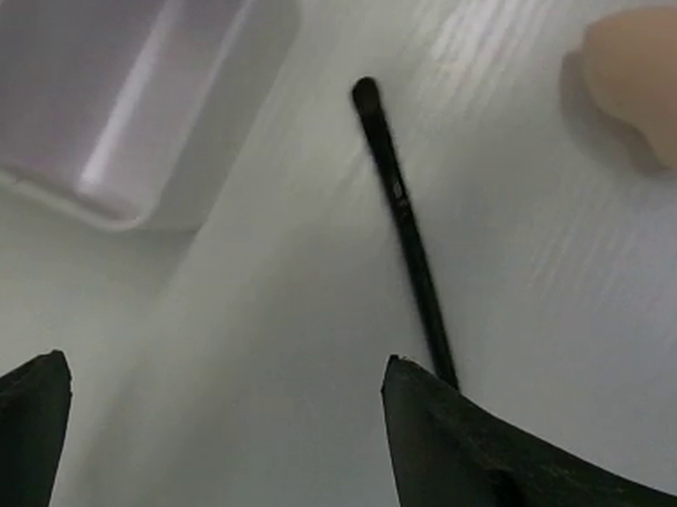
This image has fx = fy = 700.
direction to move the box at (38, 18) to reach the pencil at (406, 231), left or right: right
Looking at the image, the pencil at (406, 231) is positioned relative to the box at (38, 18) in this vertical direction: down.
